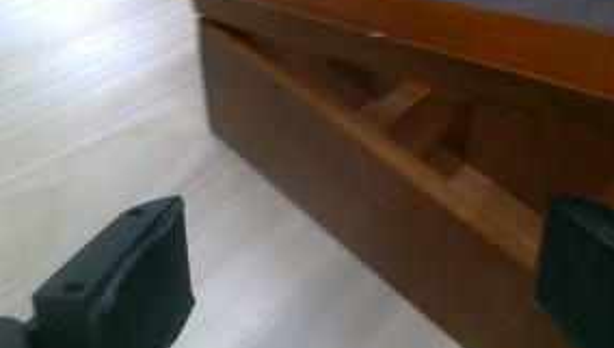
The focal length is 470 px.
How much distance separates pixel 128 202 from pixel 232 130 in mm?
45

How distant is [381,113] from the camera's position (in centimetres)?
13.2

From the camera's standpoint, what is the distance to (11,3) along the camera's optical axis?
22.9cm

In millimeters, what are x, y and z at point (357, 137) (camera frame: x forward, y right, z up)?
(127, 14, 10)

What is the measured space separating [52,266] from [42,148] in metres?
0.05

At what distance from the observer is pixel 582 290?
0.08 m

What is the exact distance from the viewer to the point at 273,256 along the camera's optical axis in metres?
0.16

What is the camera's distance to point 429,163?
0.19 meters

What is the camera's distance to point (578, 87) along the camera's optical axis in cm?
8.7

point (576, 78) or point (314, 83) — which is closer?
point (576, 78)

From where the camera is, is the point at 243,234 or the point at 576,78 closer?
the point at 576,78

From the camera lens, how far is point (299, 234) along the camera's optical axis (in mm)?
165

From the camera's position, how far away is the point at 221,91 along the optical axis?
0.17m

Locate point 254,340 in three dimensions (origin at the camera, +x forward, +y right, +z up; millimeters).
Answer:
(142, -16, -51)

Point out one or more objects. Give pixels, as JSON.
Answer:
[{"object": "wooden box", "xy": [463, 94]}]

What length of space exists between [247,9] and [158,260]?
8.5 centimetres

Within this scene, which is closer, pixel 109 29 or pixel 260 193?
pixel 260 193

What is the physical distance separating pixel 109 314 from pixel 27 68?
18.0 centimetres
